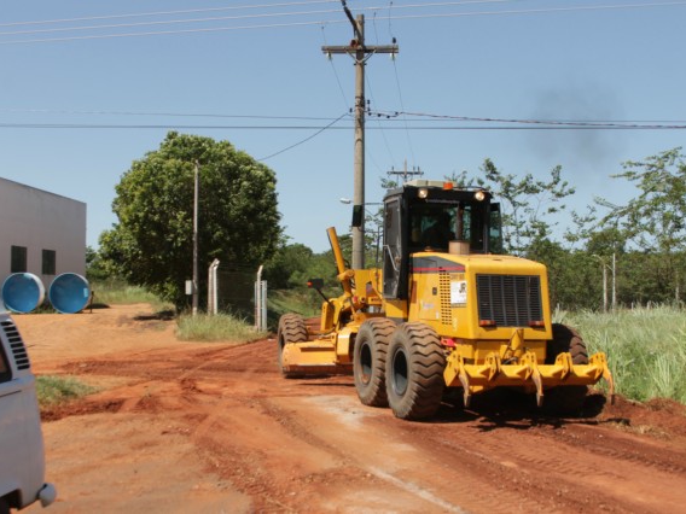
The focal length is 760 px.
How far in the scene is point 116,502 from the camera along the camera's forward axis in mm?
6398

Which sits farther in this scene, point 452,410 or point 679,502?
point 452,410

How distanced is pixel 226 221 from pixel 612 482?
951 inches

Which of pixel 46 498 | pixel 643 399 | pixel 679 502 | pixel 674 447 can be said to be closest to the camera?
pixel 46 498

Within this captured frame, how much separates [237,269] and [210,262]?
202 centimetres

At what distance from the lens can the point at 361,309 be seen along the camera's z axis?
13.6m

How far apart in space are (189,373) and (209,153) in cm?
1625

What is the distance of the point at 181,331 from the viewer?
2460 centimetres

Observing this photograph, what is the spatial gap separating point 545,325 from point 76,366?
11282 millimetres

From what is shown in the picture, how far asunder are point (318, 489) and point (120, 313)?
83.9ft

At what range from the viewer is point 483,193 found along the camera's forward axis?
11.5m

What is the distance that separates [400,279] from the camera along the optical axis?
11.4 m

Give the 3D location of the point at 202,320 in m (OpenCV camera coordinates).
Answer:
(-4.66, 2.10, 25.07)

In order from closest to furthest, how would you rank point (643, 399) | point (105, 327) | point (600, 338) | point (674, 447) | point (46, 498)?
point (46, 498) → point (674, 447) → point (643, 399) → point (600, 338) → point (105, 327)

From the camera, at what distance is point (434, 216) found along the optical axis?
11490mm

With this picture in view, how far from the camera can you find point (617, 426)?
946 cm

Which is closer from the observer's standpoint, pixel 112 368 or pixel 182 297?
pixel 112 368

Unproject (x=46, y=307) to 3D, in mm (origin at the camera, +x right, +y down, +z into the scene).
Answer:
(-13114, 2217, 33521)

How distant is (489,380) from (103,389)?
23.5 feet

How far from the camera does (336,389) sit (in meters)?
13.2

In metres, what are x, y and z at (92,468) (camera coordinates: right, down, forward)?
(-2.49, 2.11, 7.54)

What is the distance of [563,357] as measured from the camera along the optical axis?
31.2ft

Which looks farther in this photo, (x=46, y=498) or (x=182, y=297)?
(x=182, y=297)
